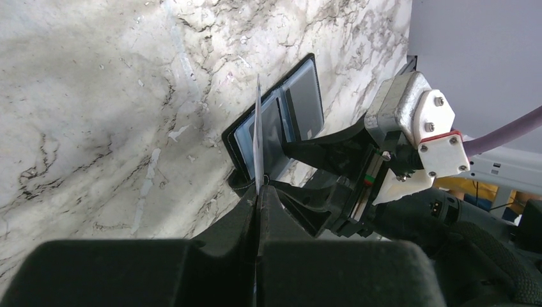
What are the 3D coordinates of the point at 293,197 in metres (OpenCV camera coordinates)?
(0.017, 0.035, 0.240)

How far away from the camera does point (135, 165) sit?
18.5 cm

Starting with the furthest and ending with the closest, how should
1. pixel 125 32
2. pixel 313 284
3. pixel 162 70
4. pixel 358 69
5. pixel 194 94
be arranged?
pixel 358 69
pixel 194 94
pixel 162 70
pixel 125 32
pixel 313 284

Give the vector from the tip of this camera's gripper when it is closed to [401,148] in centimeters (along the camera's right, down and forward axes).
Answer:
(7.7, -2.3, 0.1)

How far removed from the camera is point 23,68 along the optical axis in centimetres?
12.9

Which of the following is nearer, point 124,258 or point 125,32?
point 124,258

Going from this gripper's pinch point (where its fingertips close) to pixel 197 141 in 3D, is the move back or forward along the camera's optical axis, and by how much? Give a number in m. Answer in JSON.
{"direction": "forward", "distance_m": 0.073}

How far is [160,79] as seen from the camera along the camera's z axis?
0.185 meters

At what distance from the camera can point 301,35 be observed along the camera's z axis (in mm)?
299

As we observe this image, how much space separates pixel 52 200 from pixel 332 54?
1.089 ft

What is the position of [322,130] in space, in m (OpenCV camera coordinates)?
(0.070, -0.038, 0.397)

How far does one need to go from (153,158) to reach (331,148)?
154 mm

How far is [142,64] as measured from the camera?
172 millimetres

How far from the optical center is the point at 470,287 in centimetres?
15.2

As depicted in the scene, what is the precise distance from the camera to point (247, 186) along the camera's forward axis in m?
0.268

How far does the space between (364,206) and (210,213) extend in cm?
13.8

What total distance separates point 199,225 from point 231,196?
42 millimetres

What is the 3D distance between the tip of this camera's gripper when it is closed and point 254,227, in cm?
5.5

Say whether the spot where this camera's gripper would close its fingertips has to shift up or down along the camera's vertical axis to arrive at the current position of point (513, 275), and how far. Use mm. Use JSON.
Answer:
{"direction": "down", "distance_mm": 45}

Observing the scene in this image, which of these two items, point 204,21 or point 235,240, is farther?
point 204,21

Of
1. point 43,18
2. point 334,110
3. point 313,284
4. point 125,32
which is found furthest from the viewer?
point 334,110

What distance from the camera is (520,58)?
56.6 cm

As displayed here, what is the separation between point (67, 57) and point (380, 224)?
230 mm

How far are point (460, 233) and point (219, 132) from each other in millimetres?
199

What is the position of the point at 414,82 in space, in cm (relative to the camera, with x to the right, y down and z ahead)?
(7.8, -4.1, 15.3)

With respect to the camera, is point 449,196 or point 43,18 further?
point 449,196

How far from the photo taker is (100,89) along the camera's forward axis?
15.7cm
